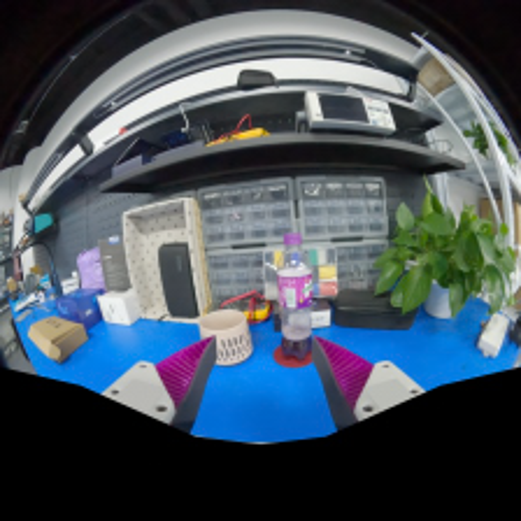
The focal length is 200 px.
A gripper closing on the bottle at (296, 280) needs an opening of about 5.0 centimeters.
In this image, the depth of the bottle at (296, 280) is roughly 31.5 centimeters.
